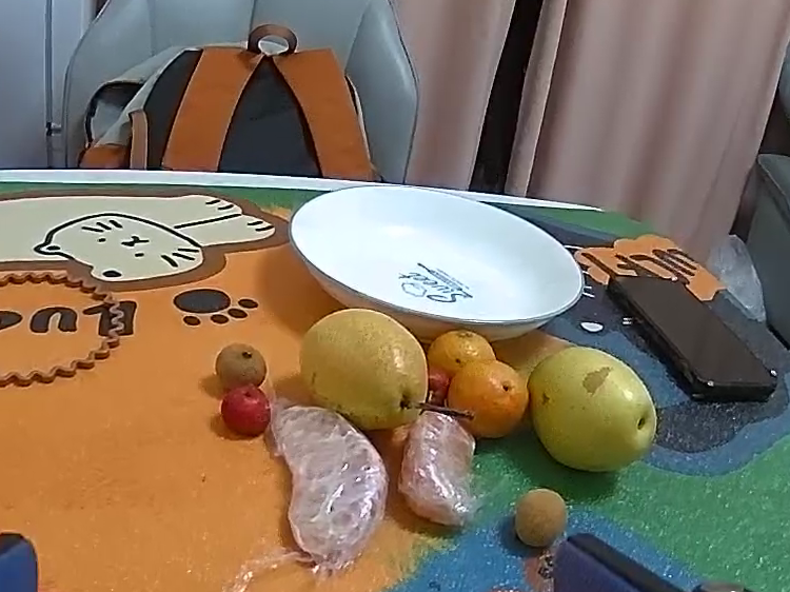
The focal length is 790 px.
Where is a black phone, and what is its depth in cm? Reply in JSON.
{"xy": [696, 342], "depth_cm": 52.0}
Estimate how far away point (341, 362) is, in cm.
38.7
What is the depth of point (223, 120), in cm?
92.1
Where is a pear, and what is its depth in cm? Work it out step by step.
Position in the image: (362, 361)
Opposite edges: (301, 369), (427, 369)
Size in the image = 427 − 301 = 126 px
Physical size ≈ 6.4 cm
Depth = focal length × physical size / size in the image = 790 × 6.4 / 126 = 40.1 cm
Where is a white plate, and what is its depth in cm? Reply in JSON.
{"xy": [445, 262], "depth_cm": 58.6}
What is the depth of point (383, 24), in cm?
100.3
